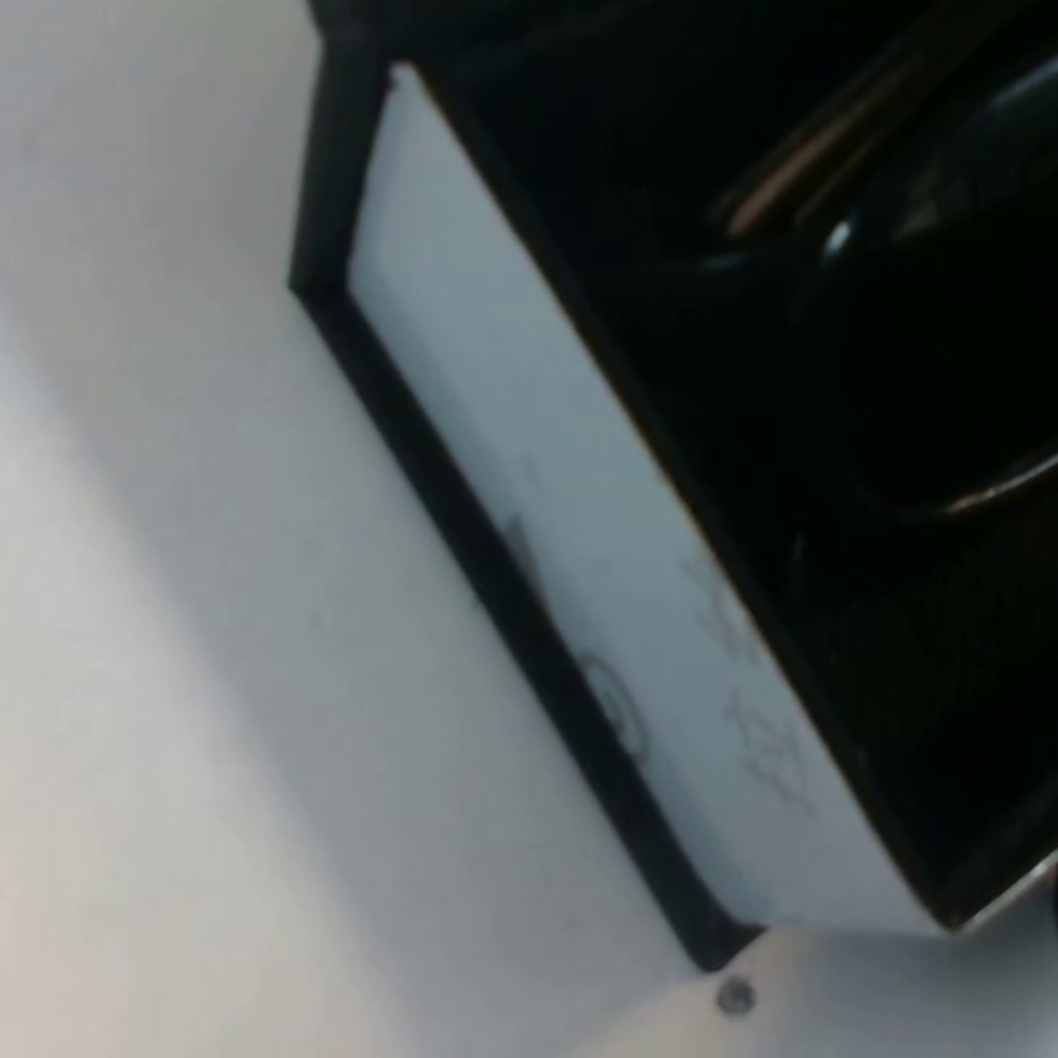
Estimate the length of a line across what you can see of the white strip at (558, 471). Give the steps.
True span ≈ 6.1 cm
Edge pixels: (371, 161), (833, 927)
Span in pixels = √((833 − 371)² + (927 − 161)²) = 895 px
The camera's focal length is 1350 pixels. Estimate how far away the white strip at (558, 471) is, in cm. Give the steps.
Depth = focal length × true span ÷ span in pixels = 1350 × 6.1 ÷ 895 = 9.2 cm
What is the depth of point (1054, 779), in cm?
8.4
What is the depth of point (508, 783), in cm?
10.7
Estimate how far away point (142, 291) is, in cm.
10.7
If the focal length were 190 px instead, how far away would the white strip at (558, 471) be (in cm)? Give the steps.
Depth = focal length × true span ÷ span in pixels = 190 × 6.1 ÷ 895 = 1.3 cm
